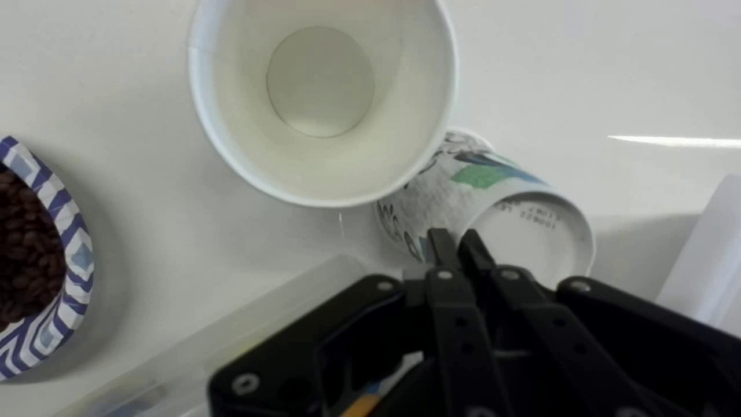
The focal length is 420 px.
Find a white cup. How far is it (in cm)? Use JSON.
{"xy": [325, 74], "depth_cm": 24.5}
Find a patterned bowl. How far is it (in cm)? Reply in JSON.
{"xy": [37, 335], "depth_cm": 23.2}
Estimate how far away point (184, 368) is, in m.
0.283
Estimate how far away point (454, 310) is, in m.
0.102
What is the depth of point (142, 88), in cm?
23.7
